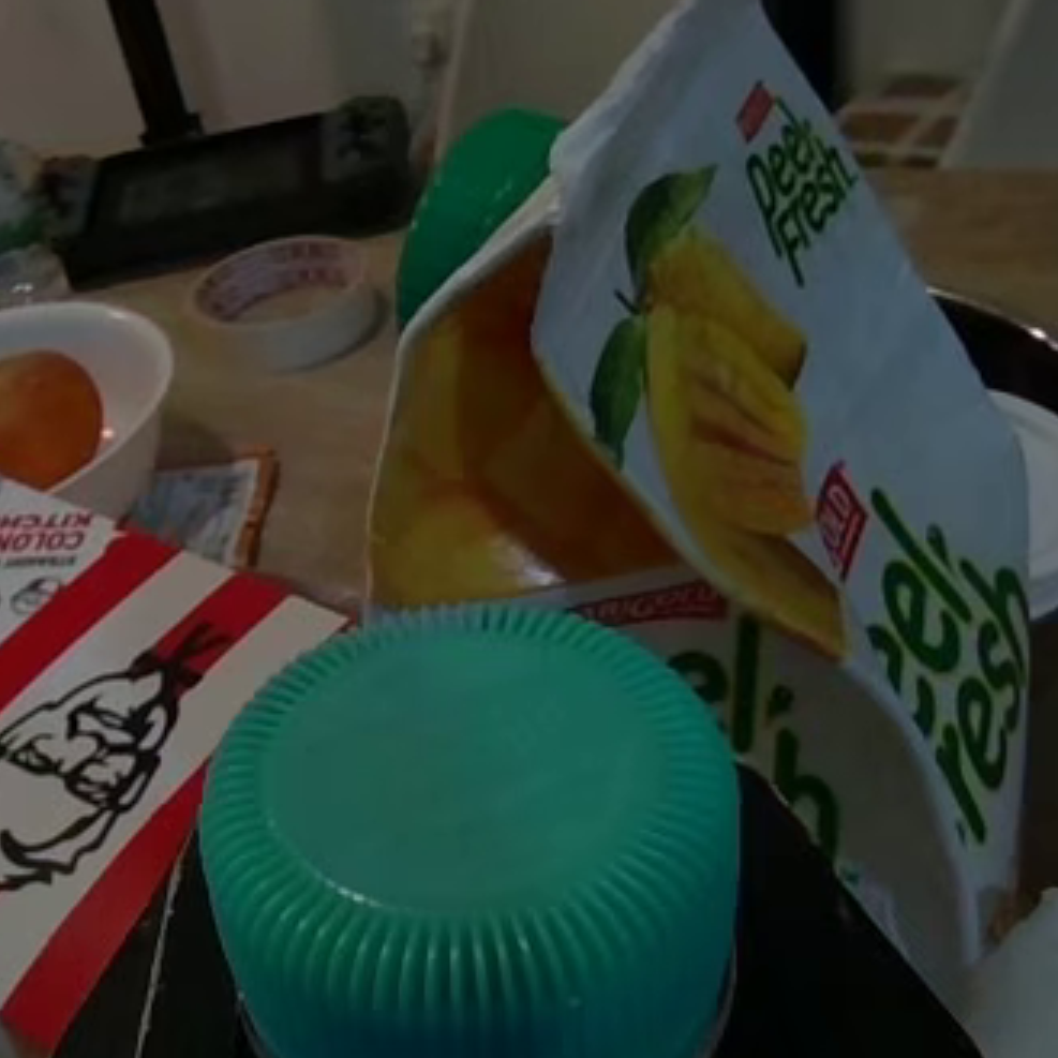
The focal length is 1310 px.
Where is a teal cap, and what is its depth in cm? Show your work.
Pixel: (467, 818)
Opposite edges: (215, 915), (733, 857)
Apparent span = √((733 - 215)² + (915 - 857)²) = 521 px
True span ≈ 2.7 cm
Depth = focal length · true span / apparent span = 1310 · 2.7 / 521 = 6.8 cm
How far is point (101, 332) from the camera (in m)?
0.51
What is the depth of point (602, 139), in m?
0.10
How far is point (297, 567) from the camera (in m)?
0.45
